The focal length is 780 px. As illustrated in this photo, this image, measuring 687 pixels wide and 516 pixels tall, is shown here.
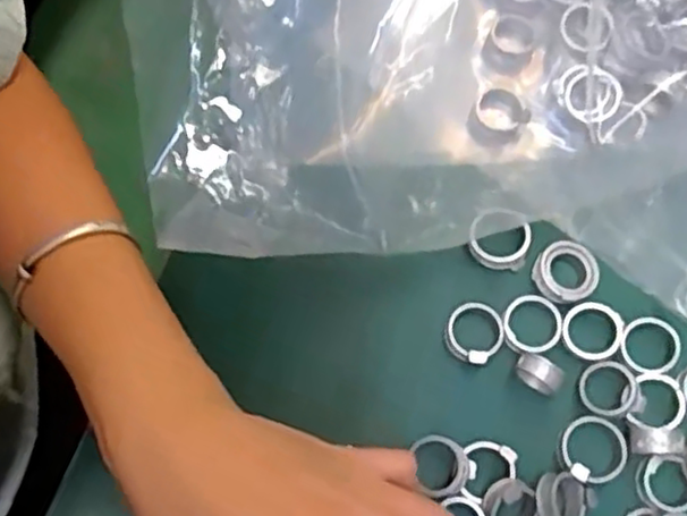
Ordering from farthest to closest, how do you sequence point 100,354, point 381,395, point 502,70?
point 502,70 > point 381,395 > point 100,354

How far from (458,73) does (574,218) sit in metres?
0.092

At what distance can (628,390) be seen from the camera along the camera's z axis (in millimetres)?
342

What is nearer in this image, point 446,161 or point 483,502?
point 483,502

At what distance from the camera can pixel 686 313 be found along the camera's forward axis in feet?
1.178

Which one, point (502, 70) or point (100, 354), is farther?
point (502, 70)

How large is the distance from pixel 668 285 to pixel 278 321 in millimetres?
180

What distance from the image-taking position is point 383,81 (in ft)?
1.248

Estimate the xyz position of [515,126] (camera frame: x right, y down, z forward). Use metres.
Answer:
(0.083, -0.064, 0.383)

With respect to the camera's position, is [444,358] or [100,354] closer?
[100,354]

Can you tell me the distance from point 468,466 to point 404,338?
63mm

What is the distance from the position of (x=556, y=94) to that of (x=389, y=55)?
0.084 meters

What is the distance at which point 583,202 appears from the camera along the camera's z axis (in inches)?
14.71

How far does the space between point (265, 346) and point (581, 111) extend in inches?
7.39

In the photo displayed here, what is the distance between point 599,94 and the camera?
0.375 meters

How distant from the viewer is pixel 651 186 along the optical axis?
14.71 inches

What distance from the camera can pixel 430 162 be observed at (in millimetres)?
378

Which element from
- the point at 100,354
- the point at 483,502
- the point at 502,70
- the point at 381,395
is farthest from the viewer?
the point at 502,70

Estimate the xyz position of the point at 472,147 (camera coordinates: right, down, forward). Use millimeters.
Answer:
(63, -54, 386)

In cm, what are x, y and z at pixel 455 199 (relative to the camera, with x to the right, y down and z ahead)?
(5.2, -2.7, 36.5)

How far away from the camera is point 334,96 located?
14.64 inches

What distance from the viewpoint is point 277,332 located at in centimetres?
36.3

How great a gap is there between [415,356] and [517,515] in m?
0.080
